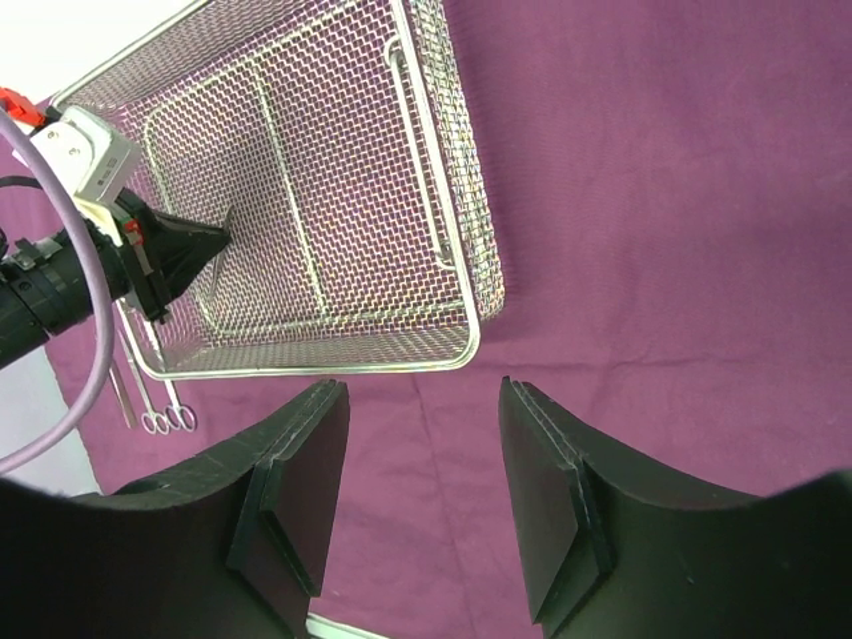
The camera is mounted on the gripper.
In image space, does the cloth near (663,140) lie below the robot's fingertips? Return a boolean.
false
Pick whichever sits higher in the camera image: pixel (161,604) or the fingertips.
the fingertips
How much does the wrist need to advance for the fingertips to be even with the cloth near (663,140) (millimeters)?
168 millimeters
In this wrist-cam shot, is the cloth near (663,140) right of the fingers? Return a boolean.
true
